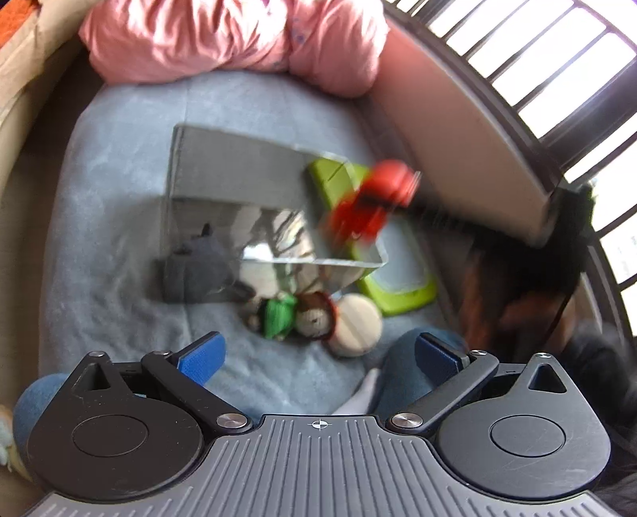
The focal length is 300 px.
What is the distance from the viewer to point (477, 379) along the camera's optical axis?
0.077 metres

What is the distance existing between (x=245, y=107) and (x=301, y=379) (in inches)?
24.64

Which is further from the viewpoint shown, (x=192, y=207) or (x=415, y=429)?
(x=192, y=207)

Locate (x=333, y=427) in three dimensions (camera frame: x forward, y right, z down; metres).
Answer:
(0.061, 0.003, 0.037)

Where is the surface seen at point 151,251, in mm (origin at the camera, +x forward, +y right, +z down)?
(379, -239, -18)

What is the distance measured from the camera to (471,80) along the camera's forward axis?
66.7 centimetres

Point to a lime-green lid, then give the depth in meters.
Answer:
[398,278], 0.593 meters

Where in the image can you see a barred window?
[557, 80]

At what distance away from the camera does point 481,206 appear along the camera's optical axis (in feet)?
2.183

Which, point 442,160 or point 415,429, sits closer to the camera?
point 415,429

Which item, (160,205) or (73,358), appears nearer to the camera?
(73,358)

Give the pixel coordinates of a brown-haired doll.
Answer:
[314,318]

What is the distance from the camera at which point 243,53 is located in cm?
58.4

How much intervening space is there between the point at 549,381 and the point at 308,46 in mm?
916

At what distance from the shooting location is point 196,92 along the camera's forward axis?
1.939 feet

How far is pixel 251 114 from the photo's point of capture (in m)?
0.652

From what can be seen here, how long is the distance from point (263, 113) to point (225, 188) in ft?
0.981

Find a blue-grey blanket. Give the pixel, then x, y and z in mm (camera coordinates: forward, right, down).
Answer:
(119, 238), at (355, -285, -37)

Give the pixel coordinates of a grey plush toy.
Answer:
(198, 266)

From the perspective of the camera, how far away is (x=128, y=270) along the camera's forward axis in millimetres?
347

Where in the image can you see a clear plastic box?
(275, 222)

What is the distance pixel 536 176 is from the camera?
56.7 centimetres

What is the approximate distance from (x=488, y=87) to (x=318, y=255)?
67.8cm
